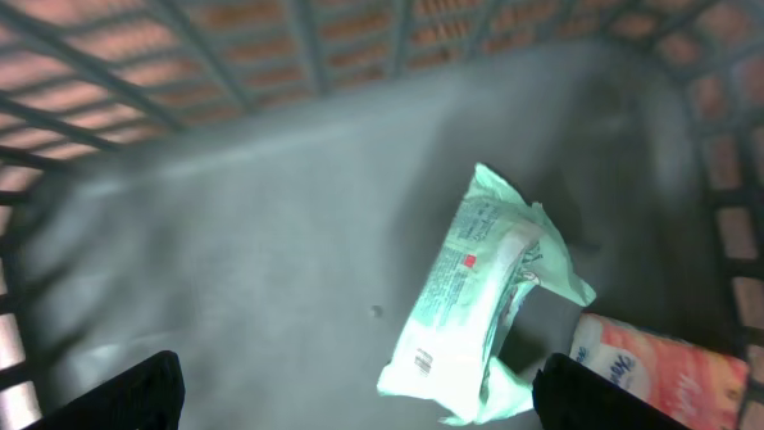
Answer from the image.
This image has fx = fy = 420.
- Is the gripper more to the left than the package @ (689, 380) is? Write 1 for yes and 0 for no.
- 1
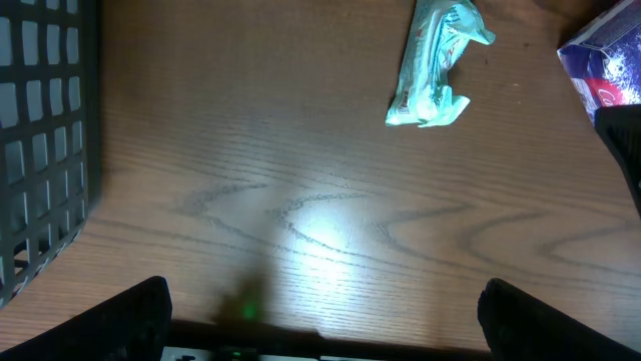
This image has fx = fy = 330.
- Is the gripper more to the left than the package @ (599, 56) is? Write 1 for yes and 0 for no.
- 1
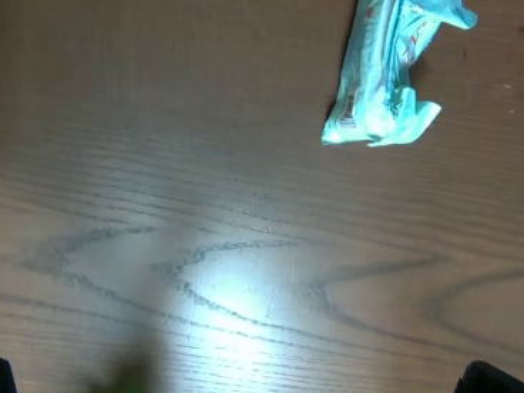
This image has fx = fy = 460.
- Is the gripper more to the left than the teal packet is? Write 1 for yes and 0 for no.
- 1
